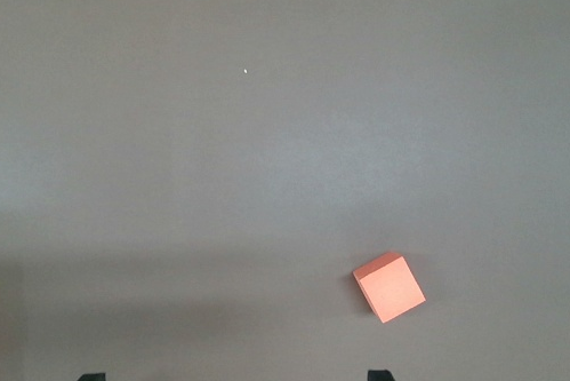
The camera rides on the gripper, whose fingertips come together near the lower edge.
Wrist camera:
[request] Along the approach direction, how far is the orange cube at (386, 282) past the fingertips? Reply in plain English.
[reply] Looking down the gripper's axis, the fingertips are behind the orange cube at (386, 282) by 36.9 centimeters.
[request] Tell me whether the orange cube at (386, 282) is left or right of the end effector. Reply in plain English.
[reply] To reach the orange cube at (386, 282), the hand has to go right.
